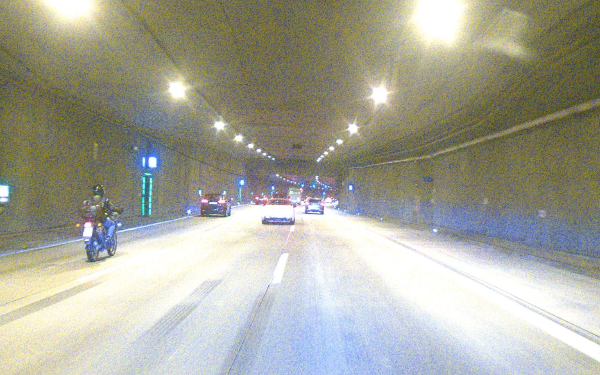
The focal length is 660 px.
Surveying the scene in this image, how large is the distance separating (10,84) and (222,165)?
56741 mm

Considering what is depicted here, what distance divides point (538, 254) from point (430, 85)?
6794mm

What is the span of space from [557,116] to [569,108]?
2.13 ft

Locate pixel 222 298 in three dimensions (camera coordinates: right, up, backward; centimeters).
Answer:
(-119, -163, -1026)

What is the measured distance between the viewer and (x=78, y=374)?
5.92 meters

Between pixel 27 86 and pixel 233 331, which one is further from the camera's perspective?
pixel 27 86

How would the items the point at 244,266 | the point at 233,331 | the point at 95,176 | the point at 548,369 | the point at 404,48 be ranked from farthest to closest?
1. the point at 95,176
2. the point at 404,48
3. the point at 244,266
4. the point at 233,331
5. the point at 548,369

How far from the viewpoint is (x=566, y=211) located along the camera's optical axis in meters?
17.2

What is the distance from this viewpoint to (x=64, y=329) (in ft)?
25.9

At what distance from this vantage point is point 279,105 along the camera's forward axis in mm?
26220

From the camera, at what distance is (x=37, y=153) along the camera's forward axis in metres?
23.2

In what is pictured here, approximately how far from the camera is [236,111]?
29.0 meters

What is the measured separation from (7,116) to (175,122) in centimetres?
1423

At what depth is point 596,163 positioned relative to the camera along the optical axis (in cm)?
1552

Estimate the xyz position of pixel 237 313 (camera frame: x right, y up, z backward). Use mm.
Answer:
(-842, -1622, -8947)

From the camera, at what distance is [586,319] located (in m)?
8.50

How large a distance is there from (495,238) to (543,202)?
188 inches

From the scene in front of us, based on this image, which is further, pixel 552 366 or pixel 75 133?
pixel 75 133

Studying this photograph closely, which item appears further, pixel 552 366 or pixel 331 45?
pixel 331 45

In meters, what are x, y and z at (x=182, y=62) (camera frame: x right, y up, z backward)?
(-3.60, 3.65, -20.58)

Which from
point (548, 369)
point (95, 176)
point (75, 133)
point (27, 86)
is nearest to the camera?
point (548, 369)

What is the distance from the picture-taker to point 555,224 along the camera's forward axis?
1795 cm

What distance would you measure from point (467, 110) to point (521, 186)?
440 centimetres
